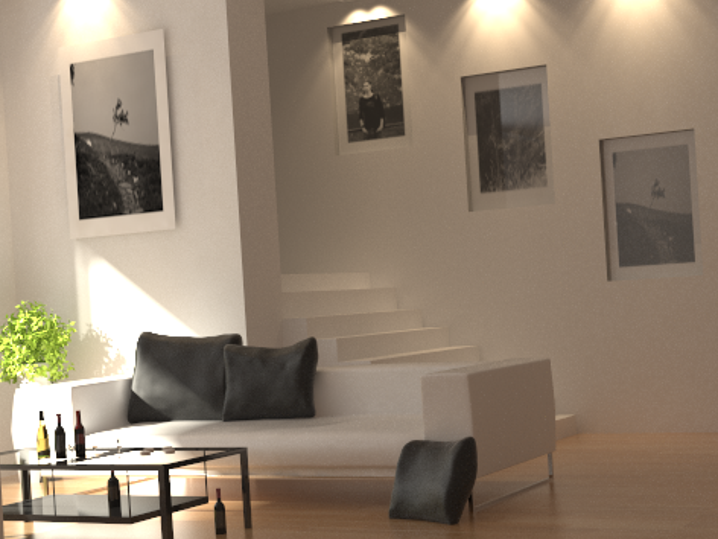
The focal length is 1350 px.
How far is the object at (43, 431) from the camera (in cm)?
716.4
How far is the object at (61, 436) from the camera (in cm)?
711.7
